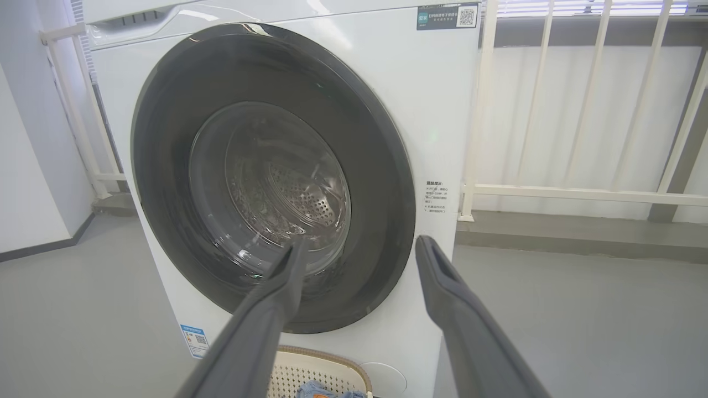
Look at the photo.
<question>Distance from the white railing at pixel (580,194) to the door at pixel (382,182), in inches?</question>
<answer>Best guess: 47.8in.</answer>
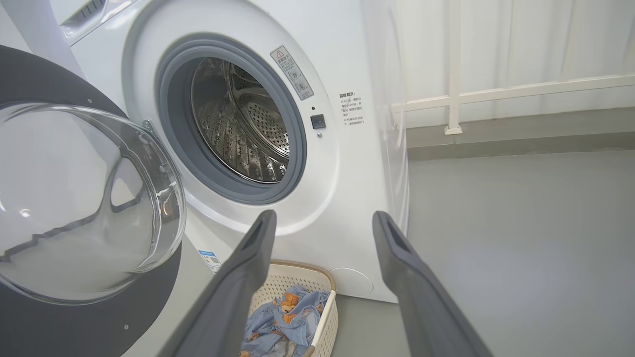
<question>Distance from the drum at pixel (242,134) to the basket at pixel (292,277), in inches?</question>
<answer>Best guess: 18.9in.</answer>
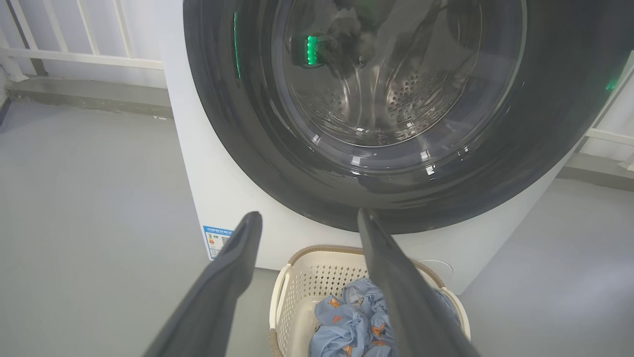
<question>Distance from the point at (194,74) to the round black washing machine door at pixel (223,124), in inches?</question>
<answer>Best guess: 2.7in.</answer>
